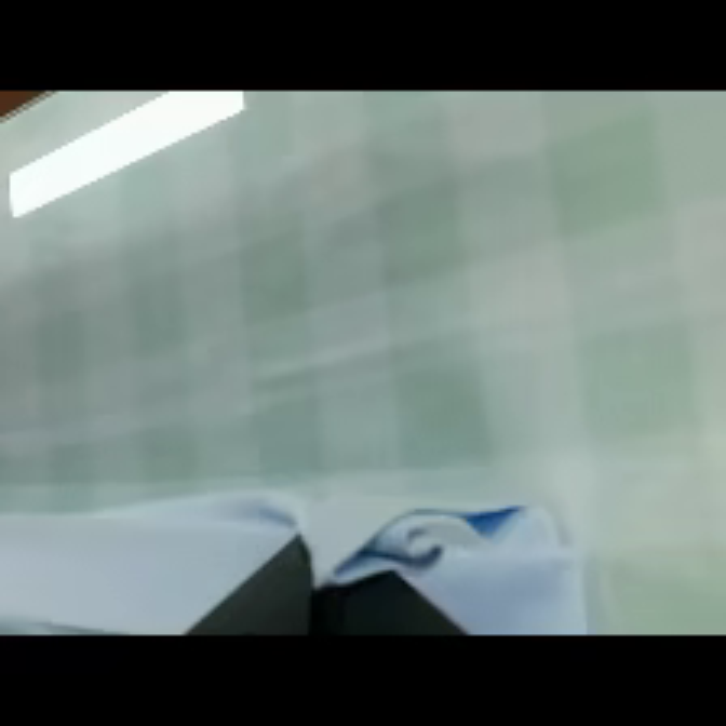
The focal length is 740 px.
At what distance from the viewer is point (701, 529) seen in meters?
0.27

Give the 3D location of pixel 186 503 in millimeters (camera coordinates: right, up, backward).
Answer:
(-69, -54, -397)

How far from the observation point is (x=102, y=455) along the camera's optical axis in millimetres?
434

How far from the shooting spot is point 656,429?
27.8cm

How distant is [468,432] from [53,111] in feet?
1.09

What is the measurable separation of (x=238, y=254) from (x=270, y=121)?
6.8 centimetres

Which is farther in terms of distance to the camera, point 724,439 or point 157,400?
point 157,400

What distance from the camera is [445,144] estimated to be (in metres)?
0.33

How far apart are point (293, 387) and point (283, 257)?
0.213ft

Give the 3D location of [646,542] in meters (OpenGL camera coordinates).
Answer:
(0.124, -0.052, -0.278)

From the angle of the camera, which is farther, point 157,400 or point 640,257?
point 157,400

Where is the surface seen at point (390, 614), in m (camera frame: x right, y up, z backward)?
(0.014, -0.039, -0.139)

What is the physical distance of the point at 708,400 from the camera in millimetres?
269

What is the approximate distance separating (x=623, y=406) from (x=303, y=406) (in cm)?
14.7

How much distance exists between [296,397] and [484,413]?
3.79 inches

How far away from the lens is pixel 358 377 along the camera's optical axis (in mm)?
349

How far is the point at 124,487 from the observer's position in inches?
16.53

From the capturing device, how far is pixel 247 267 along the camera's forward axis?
0.38 metres

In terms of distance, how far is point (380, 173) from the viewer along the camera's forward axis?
1.124ft

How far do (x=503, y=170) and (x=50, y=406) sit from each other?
300 millimetres
